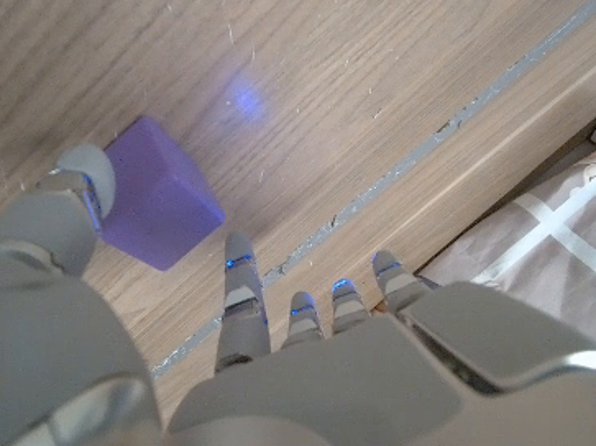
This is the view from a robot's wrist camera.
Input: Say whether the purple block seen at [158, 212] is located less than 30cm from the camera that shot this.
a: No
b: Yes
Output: b
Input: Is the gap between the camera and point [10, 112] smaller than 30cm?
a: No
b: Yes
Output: b
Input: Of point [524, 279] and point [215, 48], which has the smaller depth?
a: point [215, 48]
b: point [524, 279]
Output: a
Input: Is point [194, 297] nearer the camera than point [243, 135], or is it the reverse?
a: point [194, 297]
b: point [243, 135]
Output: b
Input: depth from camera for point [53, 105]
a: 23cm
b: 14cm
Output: b
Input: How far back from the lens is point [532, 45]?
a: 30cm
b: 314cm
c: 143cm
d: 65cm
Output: a
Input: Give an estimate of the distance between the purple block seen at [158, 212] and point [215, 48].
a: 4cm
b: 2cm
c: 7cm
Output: c
